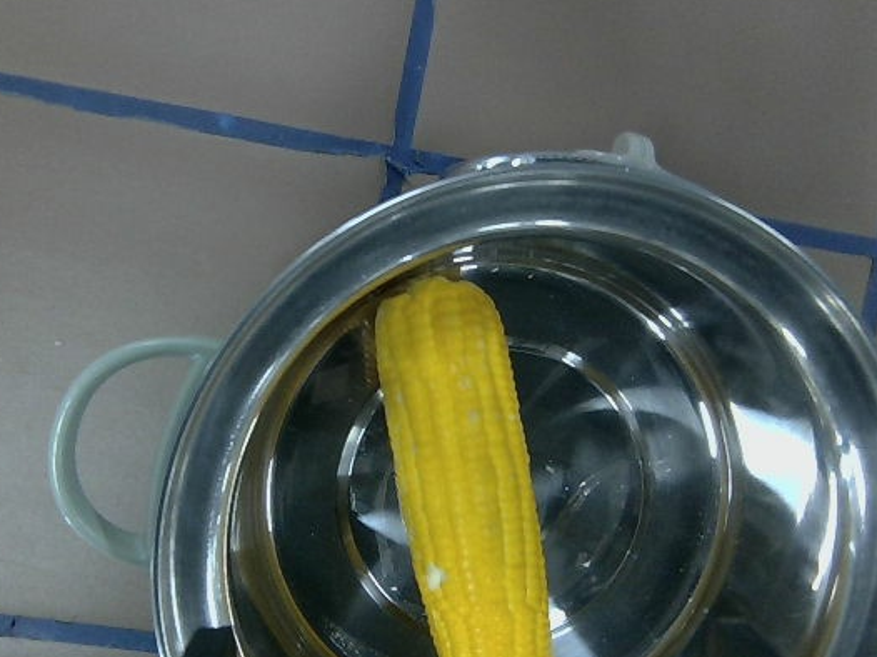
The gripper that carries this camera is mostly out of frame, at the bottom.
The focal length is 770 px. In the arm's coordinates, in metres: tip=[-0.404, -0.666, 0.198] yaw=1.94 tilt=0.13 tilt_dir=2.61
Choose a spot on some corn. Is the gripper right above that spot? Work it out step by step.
Corn: at (466, 496)
Where the gripper would land: (411, 519)
Offset right in the picture ≈ 0.019 m
Offset up in the picture ≈ 0.009 m
Picture right, in the arm's axes = (cos(yaw), sin(yaw)) = (cos(1.94), sin(1.94)) = (-0.361, 0.933)
Picture up, in the arm's axes = (-sin(yaw), cos(yaw)) = (-0.933, -0.361)
Move = offset right * picture right + offset up * picture up = 0.019 * (-0.361, 0.933) + 0.009 * (-0.933, -0.361) = (-0.015, 0.014) m
Goal = tip + move = (-0.404, -0.666) + (-0.015, 0.014) = (-0.419, -0.652) m
Length of the move = sqrt((-0.015)^2 + 0.014^2) = 0.021 m
Lined up (within 0.02 m)? 0.021 >= 0.02, so no
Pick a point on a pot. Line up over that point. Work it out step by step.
Pot: at (726, 466)
Where the gripper would land: (411, 519)
Offset right in the picture ≈ 0.130 m
Offset up in the picture ≈ 0.010 m
Picture right, in the arm's axes = (cos(yaw), sin(yaw)) = (cos(1.94), sin(1.94)) = (-0.361, 0.933)
Picture up, in the arm's axes = (-sin(yaw), cos(yaw)) = (-0.933, -0.361)
Move = offset right * picture right + offset up * picture up = 0.130 * (-0.361, 0.933) + 0.010 * (-0.933, -0.361) = (-0.056, 0.118) m
Goal = tip + move = (-0.404, -0.666) + (-0.056, 0.118) = (-0.460, -0.548) m
Length of the move = sqrt((-0.056)^2 + 0.118^2) = 0.131 m
Lined up already (within 0.02 m)? 0.131 >= 0.02, so no
